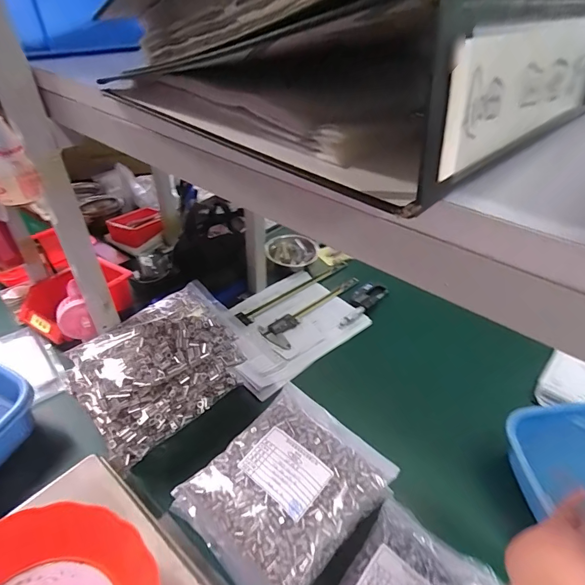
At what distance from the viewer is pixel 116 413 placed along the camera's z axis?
1.650 ft

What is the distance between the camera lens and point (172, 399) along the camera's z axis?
53.8 cm

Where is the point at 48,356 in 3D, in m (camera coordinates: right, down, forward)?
(-0.463, 0.122, 0.722)

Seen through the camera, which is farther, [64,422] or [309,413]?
[64,422]

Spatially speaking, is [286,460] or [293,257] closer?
[286,460]

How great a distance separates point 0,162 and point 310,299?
58.7 centimetres

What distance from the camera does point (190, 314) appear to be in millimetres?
601

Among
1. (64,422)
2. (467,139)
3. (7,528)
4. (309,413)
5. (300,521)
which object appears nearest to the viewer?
(467,139)

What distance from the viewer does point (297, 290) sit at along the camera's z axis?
2.866ft

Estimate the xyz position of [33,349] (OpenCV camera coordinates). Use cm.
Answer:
(-50.3, 11.0, 73.8)

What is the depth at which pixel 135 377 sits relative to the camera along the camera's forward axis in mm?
519

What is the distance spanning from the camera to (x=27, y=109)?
44.7 centimetres

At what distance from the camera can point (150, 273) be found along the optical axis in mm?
796

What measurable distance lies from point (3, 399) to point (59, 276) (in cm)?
28.6

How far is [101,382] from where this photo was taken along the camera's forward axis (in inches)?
20.35

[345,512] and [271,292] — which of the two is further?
[271,292]

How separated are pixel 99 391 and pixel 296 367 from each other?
0.331m

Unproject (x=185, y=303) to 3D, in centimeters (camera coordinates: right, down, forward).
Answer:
(-17.3, 1.8, 61.5)

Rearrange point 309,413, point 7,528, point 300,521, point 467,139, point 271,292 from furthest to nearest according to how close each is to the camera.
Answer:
point 271,292
point 309,413
point 300,521
point 7,528
point 467,139

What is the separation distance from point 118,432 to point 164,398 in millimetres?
69

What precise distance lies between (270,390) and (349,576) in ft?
0.987

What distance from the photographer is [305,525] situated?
1.410 feet

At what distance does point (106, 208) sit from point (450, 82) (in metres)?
1.174
